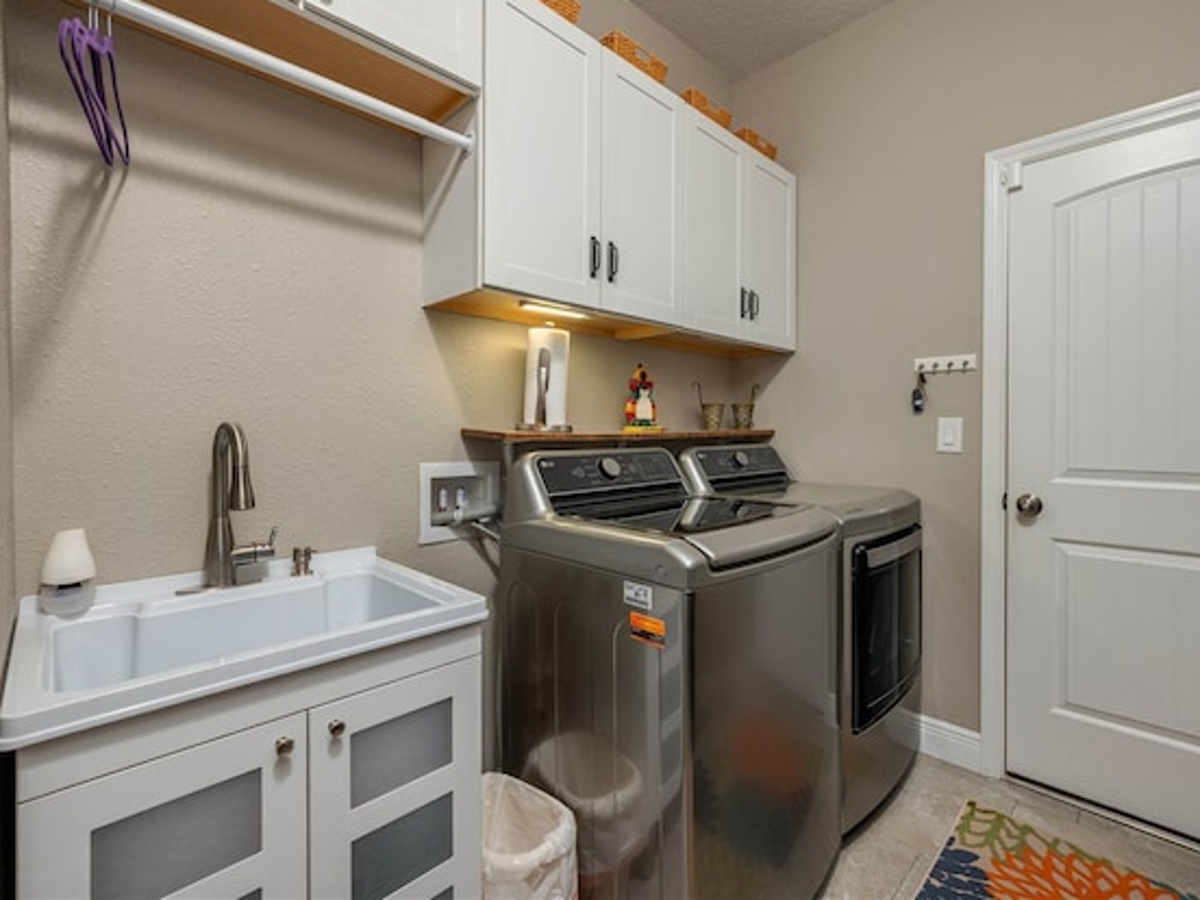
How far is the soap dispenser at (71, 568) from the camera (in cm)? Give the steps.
Opposite edges: (74, 528), (64, 618)
True size ≈ 17.0 cm
Apparent size = sqrt((74 - 64)^2 + (618 - 528)^2) = 91 px
Focal length ≈ 570 px
Depth = focal length * true size / apparent size = 570 * 17.0 / 91 = 106.5 cm
